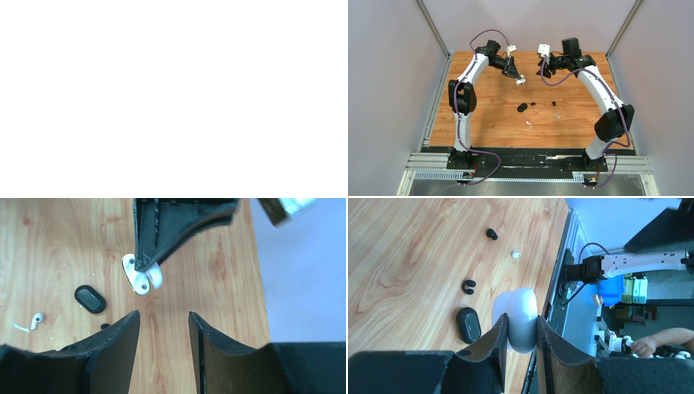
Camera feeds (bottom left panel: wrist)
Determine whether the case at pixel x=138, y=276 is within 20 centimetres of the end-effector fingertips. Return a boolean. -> True
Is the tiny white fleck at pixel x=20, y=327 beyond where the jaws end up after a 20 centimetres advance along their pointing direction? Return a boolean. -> False
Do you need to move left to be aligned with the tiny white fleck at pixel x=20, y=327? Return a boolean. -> True
